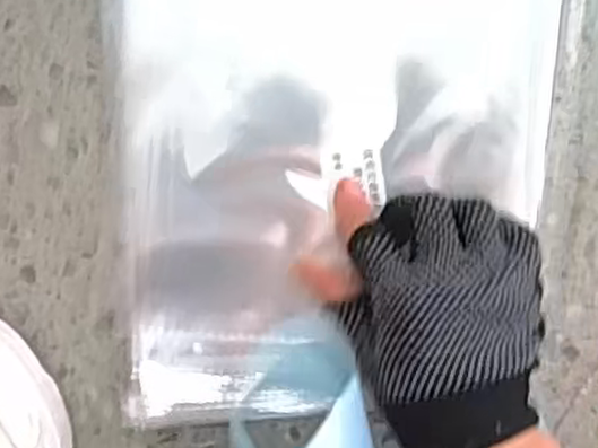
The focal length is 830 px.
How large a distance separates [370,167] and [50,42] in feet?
0.560

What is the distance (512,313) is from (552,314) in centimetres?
8.8

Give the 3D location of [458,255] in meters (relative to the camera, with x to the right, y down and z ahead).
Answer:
(0.071, 0.014, 0.369)

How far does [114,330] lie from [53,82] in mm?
128

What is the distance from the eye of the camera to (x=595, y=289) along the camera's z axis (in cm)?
44.6

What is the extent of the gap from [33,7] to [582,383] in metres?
0.346

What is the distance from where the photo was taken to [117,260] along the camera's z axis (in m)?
0.423

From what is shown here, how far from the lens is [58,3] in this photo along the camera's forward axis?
1.340 feet

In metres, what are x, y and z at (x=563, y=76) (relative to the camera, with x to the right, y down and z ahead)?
(0.138, -0.077, 0.428)

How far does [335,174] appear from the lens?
1.370 feet

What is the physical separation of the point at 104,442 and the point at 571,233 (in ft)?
0.877

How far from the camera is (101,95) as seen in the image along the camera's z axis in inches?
16.32

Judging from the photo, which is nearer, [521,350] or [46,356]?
[521,350]

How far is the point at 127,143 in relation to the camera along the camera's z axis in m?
0.418

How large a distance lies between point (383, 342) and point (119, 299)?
5.51 inches

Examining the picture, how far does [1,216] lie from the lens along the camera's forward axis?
0.420 meters

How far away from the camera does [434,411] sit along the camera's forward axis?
0.385 meters

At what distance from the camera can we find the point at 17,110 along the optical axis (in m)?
0.414

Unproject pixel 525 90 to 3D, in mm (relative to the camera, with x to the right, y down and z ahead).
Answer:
(113, -67, 412)
